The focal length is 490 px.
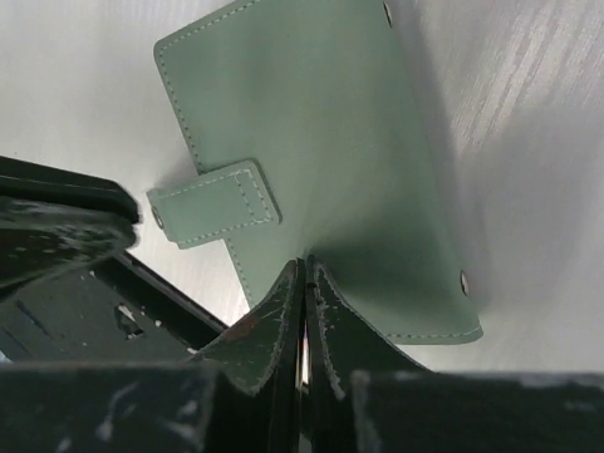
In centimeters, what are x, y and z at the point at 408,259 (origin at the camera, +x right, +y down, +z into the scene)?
(2.9, 0.9, 13.5)

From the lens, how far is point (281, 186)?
14.6 centimetres

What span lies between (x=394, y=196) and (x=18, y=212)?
8.9 cm

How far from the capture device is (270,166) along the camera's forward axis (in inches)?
5.74

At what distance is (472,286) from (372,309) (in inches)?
1.16

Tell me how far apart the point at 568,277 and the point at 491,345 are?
0.100 ft

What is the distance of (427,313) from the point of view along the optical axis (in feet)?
0.45

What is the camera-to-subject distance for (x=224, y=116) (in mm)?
147

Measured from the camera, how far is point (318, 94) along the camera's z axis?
0.430ft

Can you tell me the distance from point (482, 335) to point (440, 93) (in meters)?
0.07

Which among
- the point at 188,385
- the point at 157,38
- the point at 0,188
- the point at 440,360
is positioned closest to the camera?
the point at 188,385

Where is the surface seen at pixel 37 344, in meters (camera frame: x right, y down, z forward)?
(-0.156, 0.070, 0.297)

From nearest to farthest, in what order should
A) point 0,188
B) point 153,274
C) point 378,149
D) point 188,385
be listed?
point 188,385 → point 0,188 → point 378,149 → point 153,274

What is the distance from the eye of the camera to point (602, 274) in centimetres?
11.6

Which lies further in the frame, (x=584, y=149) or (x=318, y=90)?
(x=318, y=90)

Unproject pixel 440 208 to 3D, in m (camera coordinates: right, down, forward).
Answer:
(0.037, -0.005, 0.130)

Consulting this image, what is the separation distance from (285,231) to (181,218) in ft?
0.12

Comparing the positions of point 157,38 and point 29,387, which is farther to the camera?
point 157,38

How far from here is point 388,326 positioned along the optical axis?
5.73 inches

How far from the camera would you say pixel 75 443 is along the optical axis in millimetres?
31

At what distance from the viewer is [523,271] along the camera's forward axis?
12.7cm

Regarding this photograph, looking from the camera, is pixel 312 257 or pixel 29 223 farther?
pixel 312 257

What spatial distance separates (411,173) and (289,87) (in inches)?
1.61
